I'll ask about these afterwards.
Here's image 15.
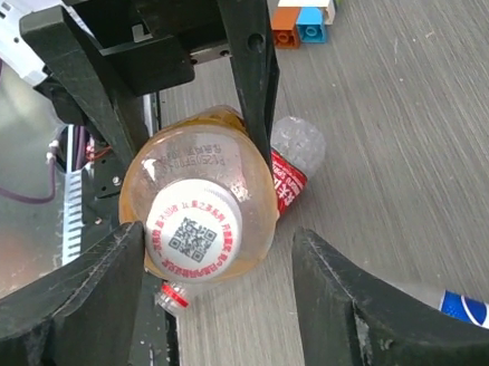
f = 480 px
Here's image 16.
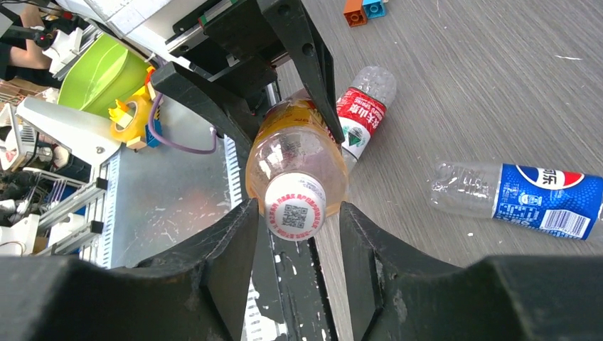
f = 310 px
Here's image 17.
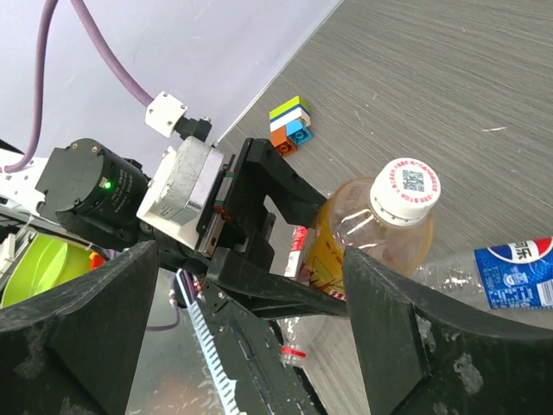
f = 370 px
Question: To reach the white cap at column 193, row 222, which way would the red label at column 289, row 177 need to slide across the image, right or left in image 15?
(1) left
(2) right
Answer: (1) left

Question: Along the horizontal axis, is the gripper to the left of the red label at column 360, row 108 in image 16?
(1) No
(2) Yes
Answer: (2) Yes

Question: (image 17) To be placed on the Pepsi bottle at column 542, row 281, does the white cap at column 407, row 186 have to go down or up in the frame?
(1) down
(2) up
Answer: (1) down

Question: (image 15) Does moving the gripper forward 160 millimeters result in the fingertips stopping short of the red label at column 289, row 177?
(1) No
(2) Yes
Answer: (2) Yes

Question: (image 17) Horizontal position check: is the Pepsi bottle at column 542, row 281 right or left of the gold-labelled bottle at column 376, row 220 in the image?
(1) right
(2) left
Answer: (1) right

